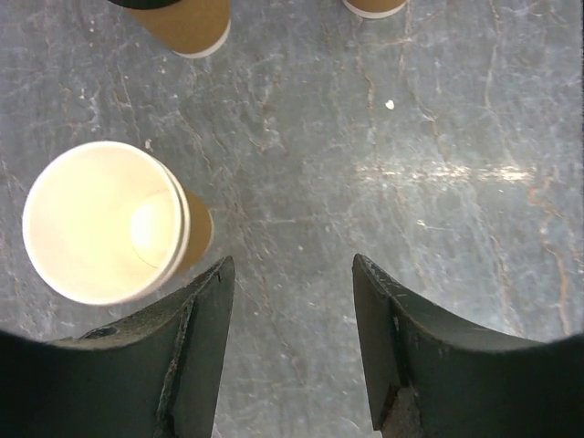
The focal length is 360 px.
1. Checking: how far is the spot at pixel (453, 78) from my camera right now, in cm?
The camera is 28.7 cm from the spot at pixel (453, 78).
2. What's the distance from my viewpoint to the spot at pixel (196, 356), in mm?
Approximately 93 mm.
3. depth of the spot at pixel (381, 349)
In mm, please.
Roughly 100 mm from the viewpoint.
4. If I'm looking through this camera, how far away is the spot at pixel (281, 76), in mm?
Somewhere near 297 mm.
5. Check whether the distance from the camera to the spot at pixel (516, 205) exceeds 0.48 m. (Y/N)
N
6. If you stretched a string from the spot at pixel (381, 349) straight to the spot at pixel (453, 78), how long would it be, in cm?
I'd say 26.1 cm.
